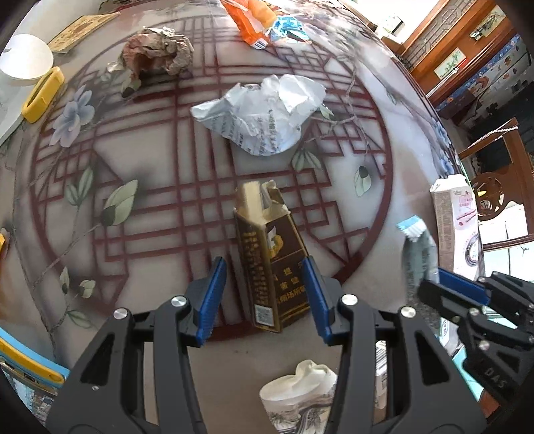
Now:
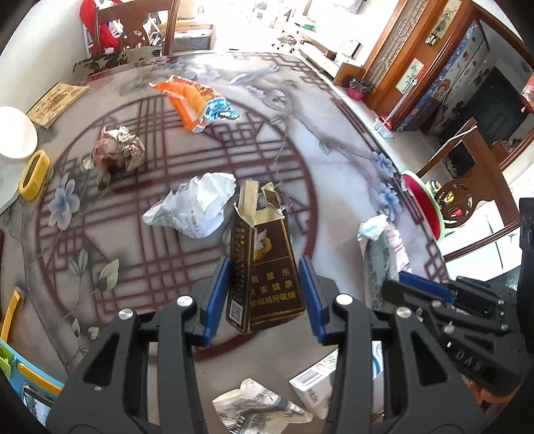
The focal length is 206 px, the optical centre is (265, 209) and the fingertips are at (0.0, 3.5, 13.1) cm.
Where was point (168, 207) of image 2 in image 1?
[233, 101]
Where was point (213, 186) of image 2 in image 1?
[298, 87]
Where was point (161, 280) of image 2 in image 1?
[199, 212]
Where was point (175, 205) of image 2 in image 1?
[242, 101]
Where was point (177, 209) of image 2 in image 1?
[242, 108]
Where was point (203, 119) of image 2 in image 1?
[270, 32]
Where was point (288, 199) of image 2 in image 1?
[364, 136]
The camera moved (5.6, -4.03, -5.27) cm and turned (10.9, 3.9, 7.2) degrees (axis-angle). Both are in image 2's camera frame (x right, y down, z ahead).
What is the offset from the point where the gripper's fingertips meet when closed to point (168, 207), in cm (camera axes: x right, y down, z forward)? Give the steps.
In image 1: (233, 101)
Lens distortion: too large to triangulate
Depth by eye: about 17.8 cm
Right of the camera: about -9.1 cm
Down from the camera: about -0.2 cm
Offset = (right, down, depth) - fingertips = (-9.1, -0.2, 17.8) - (0.0, 3.5, 13.1) = (-9.1, -3.7, 4.7) cm
If I closed now, would that point be between the fingertips? no
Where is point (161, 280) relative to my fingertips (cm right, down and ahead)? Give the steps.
In image 1: (199, 212)
Lens distortion: too large to triangulate
Depth by eye: about 18.6 cm
Right of the camera: about -10.9 cm
Down from the camera: about 7.4 cm
Offset = (right, down, depth) - fingertips = (-10.9, 7.4, 18.6) - (0.0, 3.5, 13.1) = (-10.9, 3.9, 5.5) cm
If I closed now, would that point be between the fingertips? no
